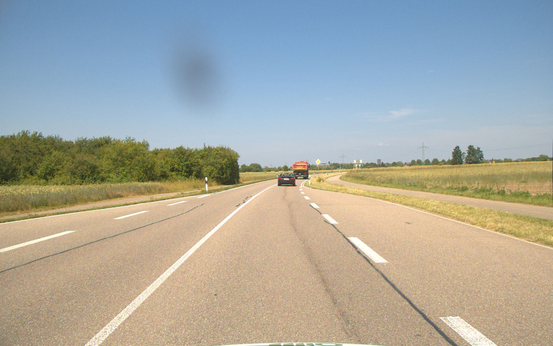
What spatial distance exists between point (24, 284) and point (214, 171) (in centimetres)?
6365

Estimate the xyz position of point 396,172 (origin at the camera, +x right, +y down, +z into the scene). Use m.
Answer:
(13.87, 0.31, 55.94)

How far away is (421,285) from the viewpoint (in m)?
6.35

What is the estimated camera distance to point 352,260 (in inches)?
319

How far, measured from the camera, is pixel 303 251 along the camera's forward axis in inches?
353

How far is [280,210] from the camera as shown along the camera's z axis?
18368mm

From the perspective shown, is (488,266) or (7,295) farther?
(488,266)

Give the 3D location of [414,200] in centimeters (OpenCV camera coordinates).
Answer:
(711, 153, 2482)

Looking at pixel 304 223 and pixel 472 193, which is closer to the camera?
pixel 304 223

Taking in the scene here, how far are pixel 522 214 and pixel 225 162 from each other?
5849 centimetres

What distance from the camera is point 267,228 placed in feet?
40.9

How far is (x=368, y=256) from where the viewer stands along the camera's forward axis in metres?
8.48

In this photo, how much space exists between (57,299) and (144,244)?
13.6 feet

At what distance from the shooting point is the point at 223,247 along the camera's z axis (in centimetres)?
935

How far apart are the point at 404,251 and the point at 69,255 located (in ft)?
20.5

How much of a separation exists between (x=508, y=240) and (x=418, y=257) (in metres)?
3.43

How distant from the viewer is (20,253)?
337 inches

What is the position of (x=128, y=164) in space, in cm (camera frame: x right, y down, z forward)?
(-1791, -67, 5456)

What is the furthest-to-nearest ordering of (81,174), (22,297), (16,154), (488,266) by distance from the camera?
(16,154) → (81,174) → (488,266) → (22,297)

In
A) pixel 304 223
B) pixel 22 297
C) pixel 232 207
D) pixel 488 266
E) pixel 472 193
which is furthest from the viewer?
pixel 472 193

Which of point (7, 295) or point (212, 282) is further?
point (212, 282)

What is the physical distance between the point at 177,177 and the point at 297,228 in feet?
167

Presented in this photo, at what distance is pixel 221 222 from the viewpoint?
1394 cm
